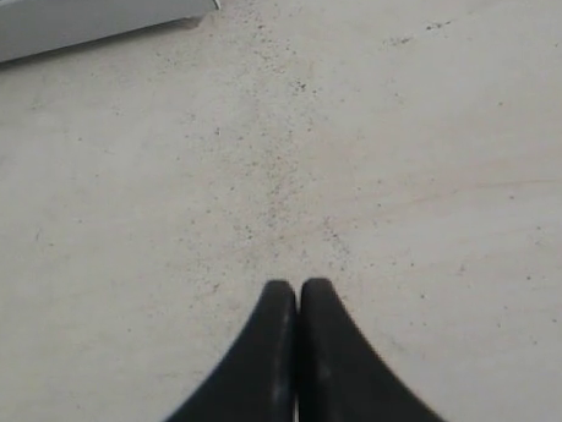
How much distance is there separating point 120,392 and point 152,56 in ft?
0.45

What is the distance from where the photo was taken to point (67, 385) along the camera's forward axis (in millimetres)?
207

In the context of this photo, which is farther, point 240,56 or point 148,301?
point 240,56

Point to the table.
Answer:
(279, 164)

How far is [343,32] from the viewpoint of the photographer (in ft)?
0.80

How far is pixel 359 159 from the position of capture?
0.22 metres

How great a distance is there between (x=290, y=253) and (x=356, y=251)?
2.3 cm

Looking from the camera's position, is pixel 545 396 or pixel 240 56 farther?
pixel 240 56

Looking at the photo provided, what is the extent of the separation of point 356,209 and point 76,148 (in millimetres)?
119

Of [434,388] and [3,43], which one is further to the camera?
[3,43]

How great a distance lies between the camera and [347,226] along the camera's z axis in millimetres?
207

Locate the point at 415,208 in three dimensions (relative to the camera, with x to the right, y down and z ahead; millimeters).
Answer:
(46, -1, 204)

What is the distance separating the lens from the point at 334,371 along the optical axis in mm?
85

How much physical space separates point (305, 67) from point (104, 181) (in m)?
0.09

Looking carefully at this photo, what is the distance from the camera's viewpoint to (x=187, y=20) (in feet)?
0.87

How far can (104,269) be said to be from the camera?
222 mm

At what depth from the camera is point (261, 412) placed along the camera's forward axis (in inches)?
2.94

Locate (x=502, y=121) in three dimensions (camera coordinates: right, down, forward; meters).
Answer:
(0.079, -0.032, 0.210)
